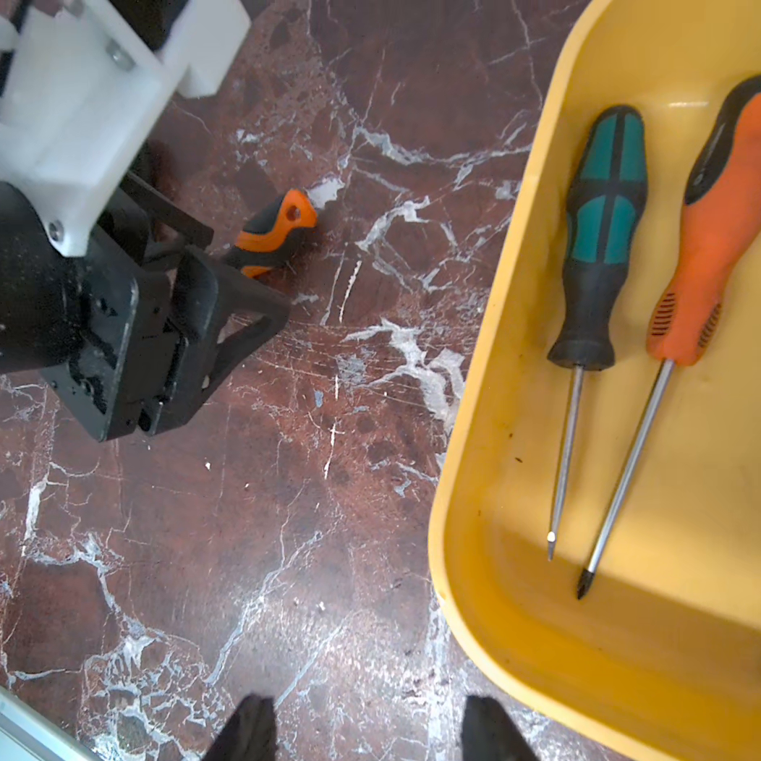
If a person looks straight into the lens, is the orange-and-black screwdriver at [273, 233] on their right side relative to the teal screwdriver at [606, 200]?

yes

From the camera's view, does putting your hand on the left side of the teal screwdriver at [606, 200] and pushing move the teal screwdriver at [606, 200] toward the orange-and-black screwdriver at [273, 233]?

no

